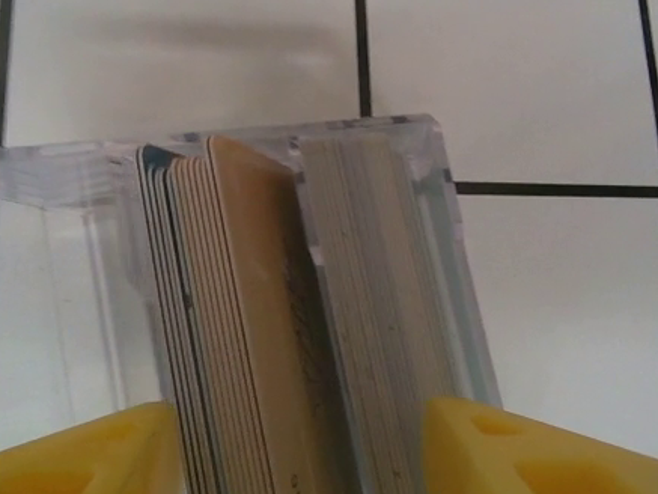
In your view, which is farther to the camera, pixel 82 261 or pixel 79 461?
pixel 82 261

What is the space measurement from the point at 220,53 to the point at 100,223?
0.190ft

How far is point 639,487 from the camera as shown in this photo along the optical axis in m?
0.067

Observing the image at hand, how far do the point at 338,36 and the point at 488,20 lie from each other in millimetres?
50

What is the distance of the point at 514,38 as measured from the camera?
18.7cm

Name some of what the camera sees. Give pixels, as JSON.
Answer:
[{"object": "credit cards", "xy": [268, 342]}]

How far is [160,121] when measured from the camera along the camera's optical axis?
0.157 m

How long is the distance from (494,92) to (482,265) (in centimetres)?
5.4

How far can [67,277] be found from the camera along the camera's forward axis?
146mm

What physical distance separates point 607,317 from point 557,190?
4.0 centimetres

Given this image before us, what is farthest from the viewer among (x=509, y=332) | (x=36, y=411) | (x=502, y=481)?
(x=509, y=332)

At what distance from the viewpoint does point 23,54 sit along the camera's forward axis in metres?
0.149

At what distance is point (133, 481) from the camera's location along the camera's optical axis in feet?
0.227

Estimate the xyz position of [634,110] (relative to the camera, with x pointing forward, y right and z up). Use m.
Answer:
(0.195, 0.098, 0.044)

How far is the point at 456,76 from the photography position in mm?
180

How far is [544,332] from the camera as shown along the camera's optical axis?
17.7cm

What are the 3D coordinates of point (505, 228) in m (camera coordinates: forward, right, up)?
(0.178, 0.051, 0.006)

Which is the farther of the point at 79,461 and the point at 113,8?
the point at 113,8
